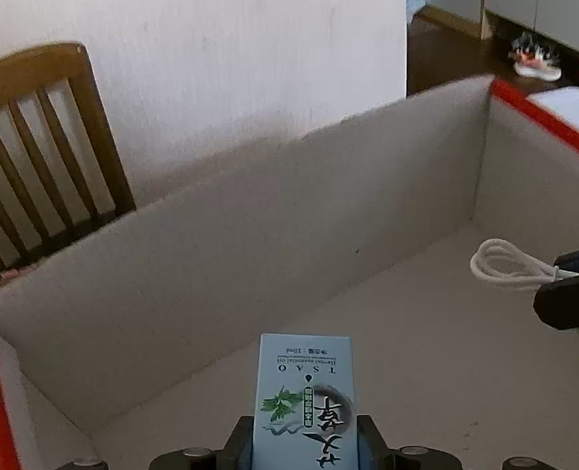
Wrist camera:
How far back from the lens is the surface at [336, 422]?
It's 13.2 centimeters away.
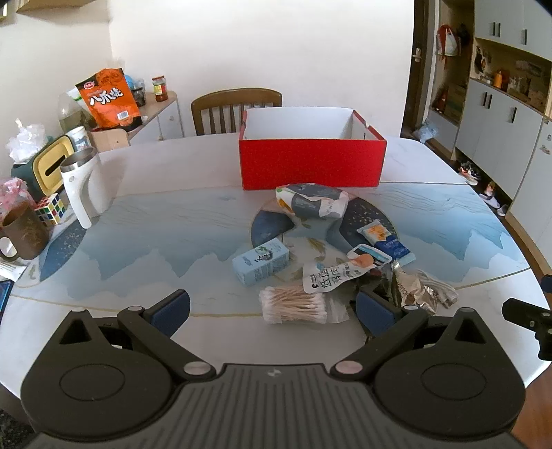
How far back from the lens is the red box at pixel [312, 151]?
It's 46.4 centimeters away.
